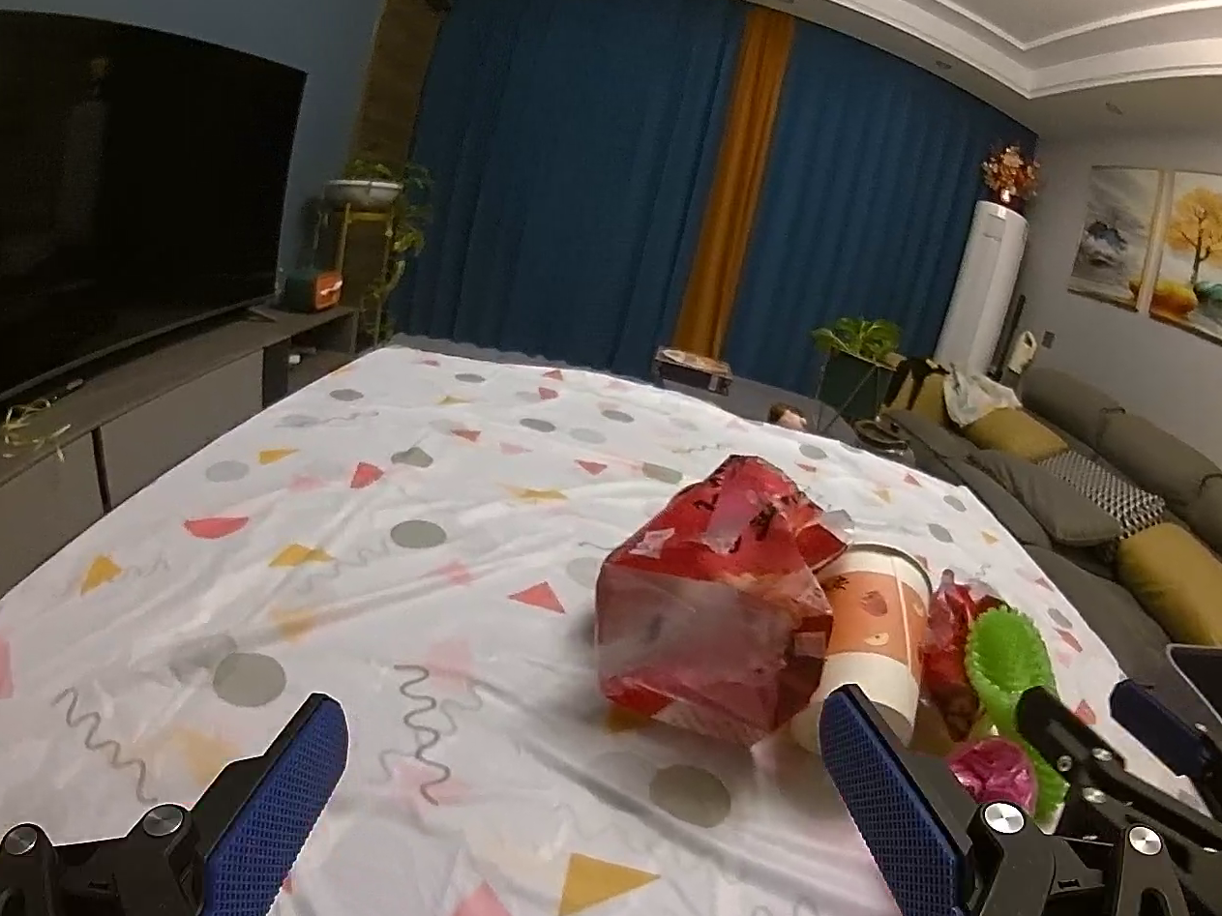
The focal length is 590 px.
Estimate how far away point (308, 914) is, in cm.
13.7
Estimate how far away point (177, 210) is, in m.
1.108
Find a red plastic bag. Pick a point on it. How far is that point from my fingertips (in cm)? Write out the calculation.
Where the fingertips would meet: at (585, 690), depth ≈ 13.1 cm
Red plastic bag: at (712, 603), depth ≈ 21.3 cm
Forward = object depth - fingertip depth = 21.3 - 13.1 = 8.2 cm
Right of the fingertips ≈ 4.6 cm
Down from the fingertips ≈ -1.0 cm
Straight-line distance = √(forward² + right² + down²) = √(8.2² + 4.6² + (-1.0)²) = 9.5 cm
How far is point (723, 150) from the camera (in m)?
2.656
